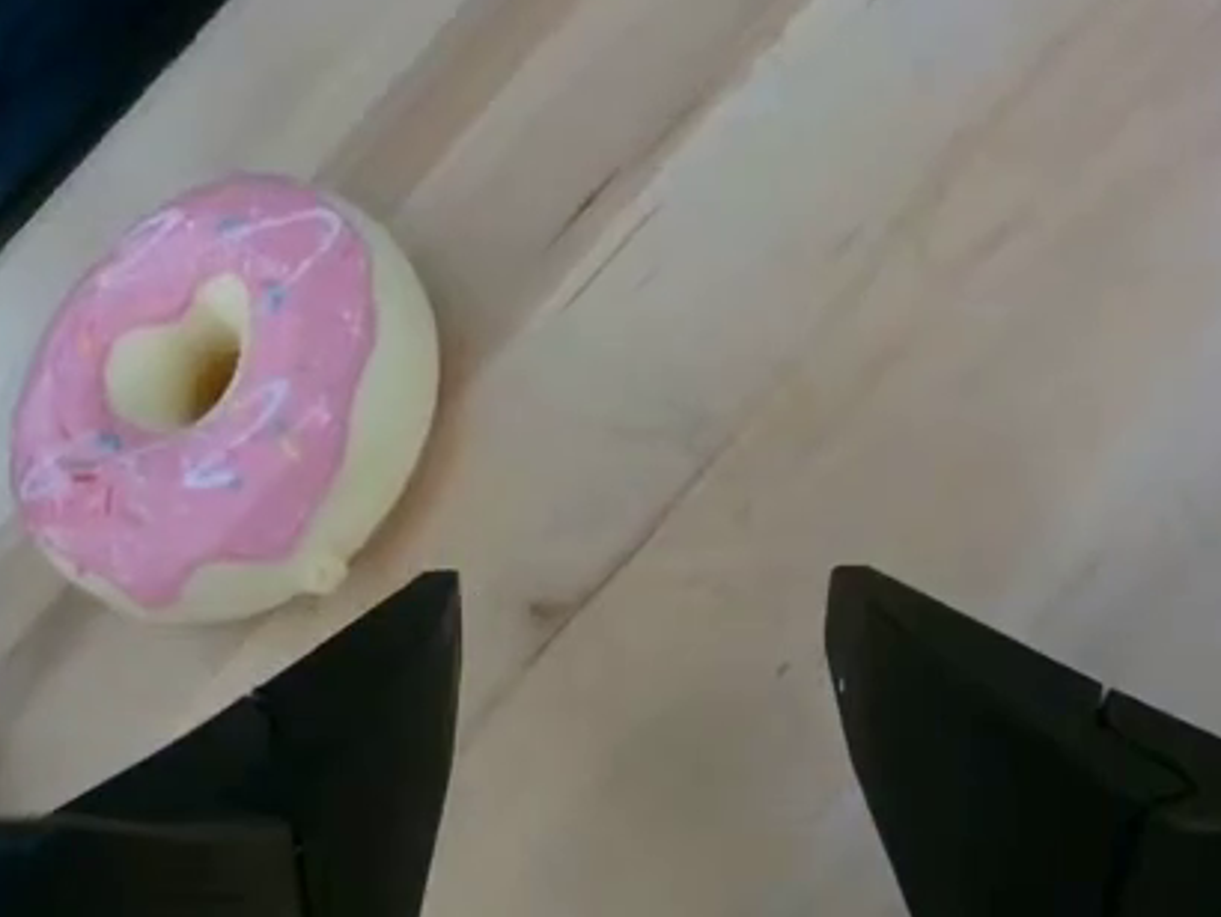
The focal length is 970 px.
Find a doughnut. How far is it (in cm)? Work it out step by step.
Location: (230, 391)
Opposite edges: (98, 598), (356, 211)
Span in the image = sqrt((356 - 98)**2 + (598 - 211)**2) = 465 px
Real span ~ 8.5 cm
Distance = focal length * real span / span in the image = 970 * 8.5 / 465 = 17.7 cm
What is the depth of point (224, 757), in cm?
6.5
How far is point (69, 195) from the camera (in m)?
0.257
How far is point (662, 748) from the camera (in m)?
0.153
